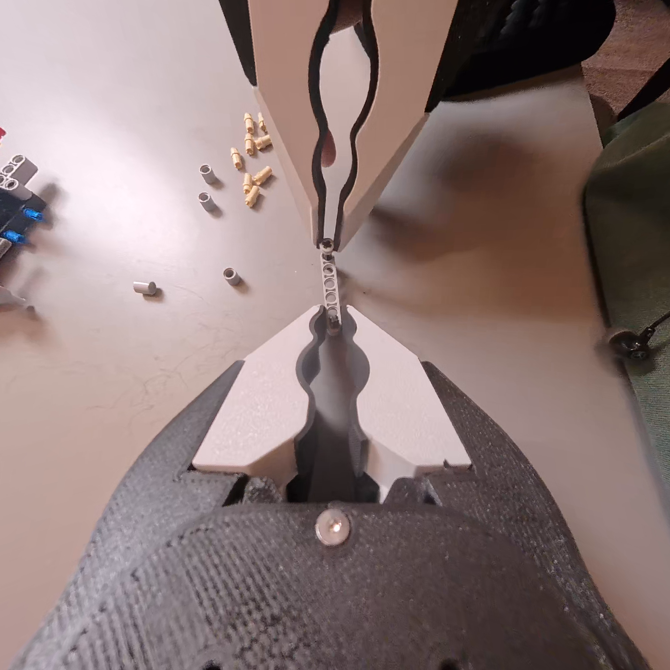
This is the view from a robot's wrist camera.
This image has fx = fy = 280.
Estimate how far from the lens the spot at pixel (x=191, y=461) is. About 6.5 cm.
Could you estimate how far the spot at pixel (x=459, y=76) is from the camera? About 19.3 cm.
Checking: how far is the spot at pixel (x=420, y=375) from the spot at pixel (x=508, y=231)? About 13.7 cm.
